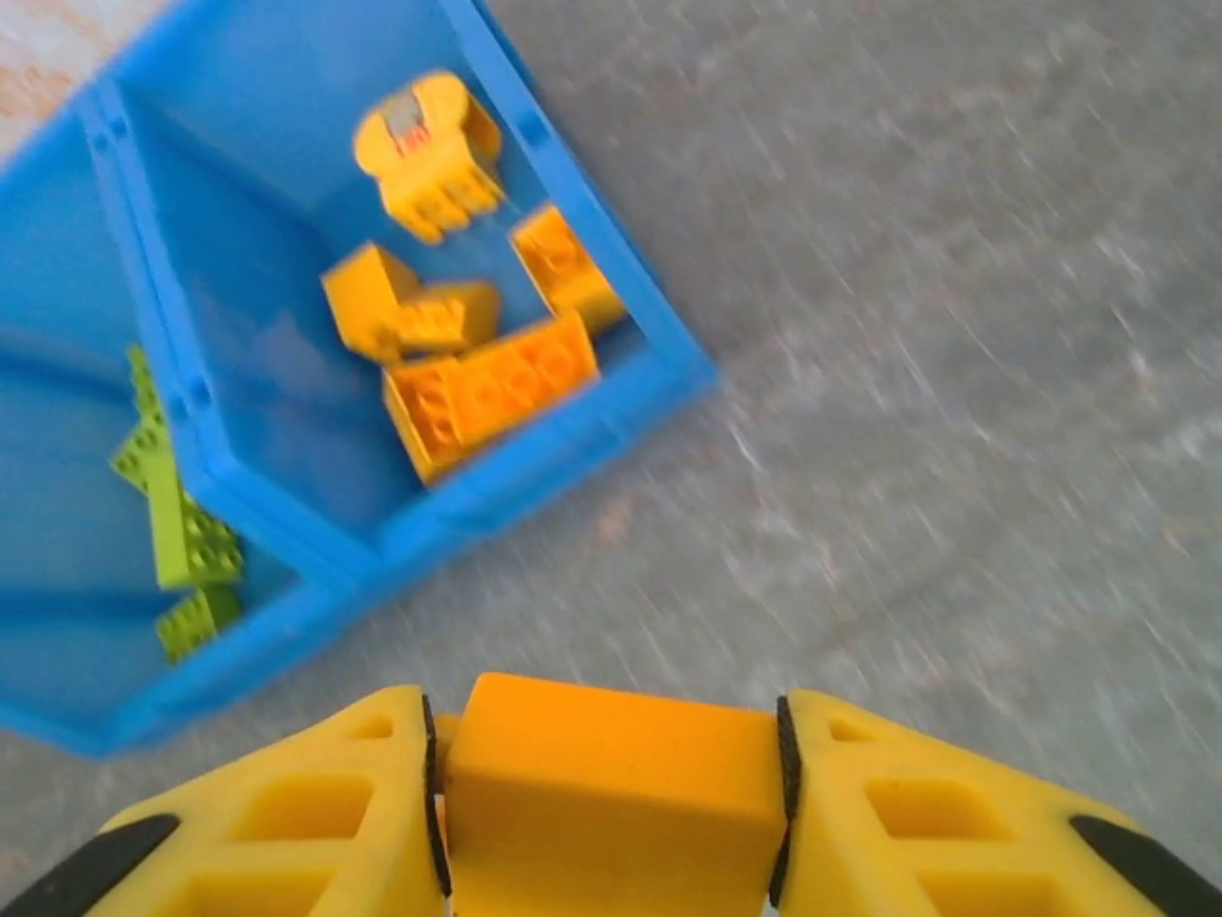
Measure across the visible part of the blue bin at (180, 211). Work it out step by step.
Physical size ≈ 24.6 cm
Edges: (73, 101), (390, 595)
Size in the image = √((390 - 73)² + (595 - 101)²) = 587 px
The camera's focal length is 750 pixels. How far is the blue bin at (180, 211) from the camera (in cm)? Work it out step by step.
Depth = focal length × physical size / size in the image = 750 × 24.6 / 587 = 31.4 cm
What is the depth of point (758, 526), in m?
0.286
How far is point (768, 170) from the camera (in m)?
0.315
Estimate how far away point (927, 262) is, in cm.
28.3
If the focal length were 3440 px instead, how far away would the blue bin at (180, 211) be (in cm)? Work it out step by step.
Depth = focal length × physical size / size in the image = 3440 × 24.6 / 587 = 144.2 cm
